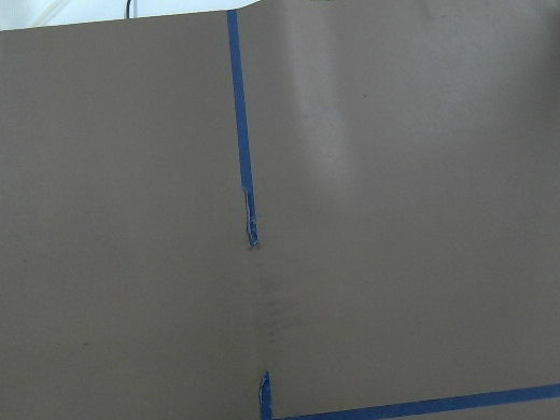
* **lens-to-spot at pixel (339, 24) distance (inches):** 20.2
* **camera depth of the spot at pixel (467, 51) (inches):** 19.6
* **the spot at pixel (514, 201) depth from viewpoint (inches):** 17.5
